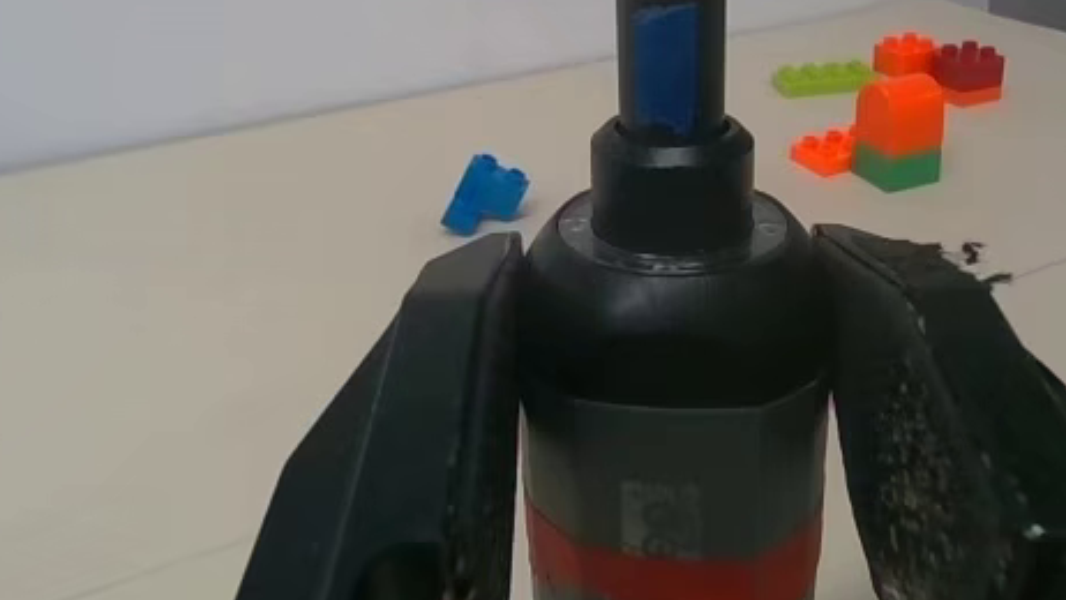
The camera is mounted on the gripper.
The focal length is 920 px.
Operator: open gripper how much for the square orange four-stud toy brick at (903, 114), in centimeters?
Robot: approximately 4.1cm
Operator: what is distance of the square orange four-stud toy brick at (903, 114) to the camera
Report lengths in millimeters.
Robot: approximately 445mm
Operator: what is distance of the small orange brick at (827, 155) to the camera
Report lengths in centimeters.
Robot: approximately 48.0cm
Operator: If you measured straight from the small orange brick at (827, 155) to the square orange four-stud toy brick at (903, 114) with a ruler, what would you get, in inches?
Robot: approximately 1.9in
